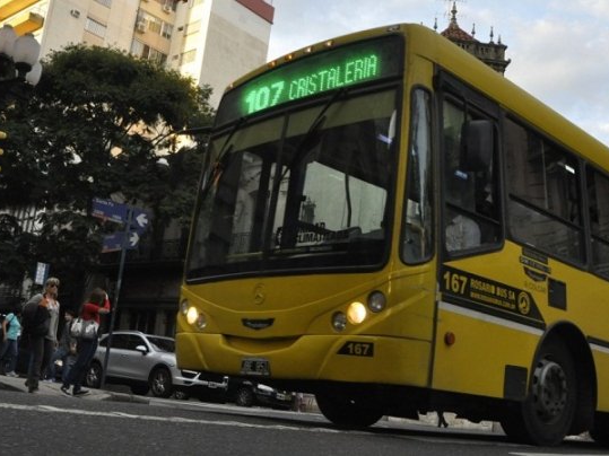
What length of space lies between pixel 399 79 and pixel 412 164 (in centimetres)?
74

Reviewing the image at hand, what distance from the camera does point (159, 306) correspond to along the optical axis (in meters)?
32.6

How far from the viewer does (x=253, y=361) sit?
244 inches

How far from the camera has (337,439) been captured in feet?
17.3

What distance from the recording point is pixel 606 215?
7883 millimetres

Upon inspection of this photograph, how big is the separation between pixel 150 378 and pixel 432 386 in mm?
13924

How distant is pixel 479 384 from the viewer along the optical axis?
19.7 feet

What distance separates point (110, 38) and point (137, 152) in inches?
934

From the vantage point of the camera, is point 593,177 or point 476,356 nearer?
point 476,356

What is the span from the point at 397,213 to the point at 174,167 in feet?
81.2

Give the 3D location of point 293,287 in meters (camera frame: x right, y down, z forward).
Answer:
(-0.09, 0.47, 6.14)

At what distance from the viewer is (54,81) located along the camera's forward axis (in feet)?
97.0

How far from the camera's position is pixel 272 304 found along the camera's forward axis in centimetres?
623

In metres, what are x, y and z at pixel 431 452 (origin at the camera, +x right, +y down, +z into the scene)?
(0.85, 1.51, 5.17)

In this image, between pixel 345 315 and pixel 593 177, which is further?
pixel 593 177

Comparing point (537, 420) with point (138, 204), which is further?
point (138, 204)

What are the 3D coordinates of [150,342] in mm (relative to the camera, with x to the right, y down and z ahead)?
(-3842, 2867, 19168)

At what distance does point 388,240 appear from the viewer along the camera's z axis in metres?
5.75

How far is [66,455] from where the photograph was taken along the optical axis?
332cm

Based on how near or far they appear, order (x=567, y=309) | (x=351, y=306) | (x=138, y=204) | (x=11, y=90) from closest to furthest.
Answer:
(x=351, y=306), (x=567, y=309), (x=11, y=90), (x=138, y=204)

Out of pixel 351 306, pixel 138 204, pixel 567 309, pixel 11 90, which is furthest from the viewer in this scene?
pixel 138 204

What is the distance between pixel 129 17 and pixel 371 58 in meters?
48.5

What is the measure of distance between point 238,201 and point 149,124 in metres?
24.2
